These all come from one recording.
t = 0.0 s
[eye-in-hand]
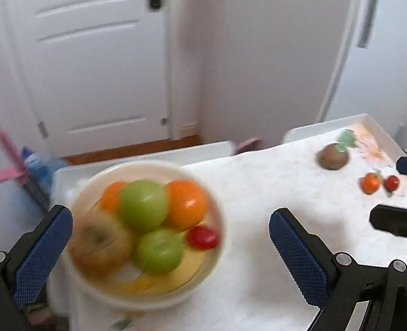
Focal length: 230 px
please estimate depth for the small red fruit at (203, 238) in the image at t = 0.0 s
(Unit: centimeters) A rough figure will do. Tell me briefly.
Estimated at 26 centimetres.
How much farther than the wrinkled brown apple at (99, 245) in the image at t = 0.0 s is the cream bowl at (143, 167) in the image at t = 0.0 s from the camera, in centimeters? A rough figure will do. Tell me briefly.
Looks like 12 centimetres.
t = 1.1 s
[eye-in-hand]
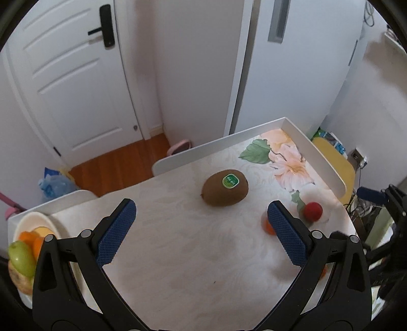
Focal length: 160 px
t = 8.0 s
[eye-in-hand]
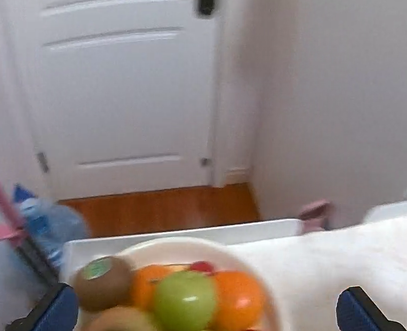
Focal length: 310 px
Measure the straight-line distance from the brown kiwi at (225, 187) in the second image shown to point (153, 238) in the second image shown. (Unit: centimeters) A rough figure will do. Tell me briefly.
That's roughly 12 centimetres.
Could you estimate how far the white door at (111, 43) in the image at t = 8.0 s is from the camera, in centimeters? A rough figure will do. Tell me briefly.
98 centimetres from the camera.
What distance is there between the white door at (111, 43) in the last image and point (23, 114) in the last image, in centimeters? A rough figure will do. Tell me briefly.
Somewhere around 45 centimetres.
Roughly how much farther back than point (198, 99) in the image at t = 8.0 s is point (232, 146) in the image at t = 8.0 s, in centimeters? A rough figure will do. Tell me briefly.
Something like 18 centimetres.
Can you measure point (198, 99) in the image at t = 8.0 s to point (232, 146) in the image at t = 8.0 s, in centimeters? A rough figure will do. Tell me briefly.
About 29 centimetres, straight-line.
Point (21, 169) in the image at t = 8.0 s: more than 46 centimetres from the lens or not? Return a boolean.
true
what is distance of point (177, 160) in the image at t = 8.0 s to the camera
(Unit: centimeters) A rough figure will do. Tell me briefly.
Point (177, 160) in the image at t = 8.0 s sits about 137 centimetres away.
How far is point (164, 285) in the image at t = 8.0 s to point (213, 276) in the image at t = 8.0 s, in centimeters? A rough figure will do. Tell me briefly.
My estimate is 6 centimetres.
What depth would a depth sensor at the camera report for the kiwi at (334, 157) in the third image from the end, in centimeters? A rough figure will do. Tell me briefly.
Close to 37 centimetres.
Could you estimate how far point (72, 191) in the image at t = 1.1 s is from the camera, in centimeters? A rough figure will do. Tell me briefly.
It's 59 centimetres away.
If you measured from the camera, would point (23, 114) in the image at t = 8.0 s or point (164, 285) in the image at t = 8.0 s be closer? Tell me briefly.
point (164, 285) in the image at t = 8.0 s
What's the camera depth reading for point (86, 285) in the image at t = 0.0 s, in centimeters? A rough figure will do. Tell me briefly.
I'd say 19 centimetres.
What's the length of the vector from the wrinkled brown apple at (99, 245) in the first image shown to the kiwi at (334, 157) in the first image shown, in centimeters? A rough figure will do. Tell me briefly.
Around 38 centimetres.
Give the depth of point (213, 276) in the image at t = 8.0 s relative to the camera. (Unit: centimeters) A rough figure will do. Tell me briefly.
27 centimetres from the camera.
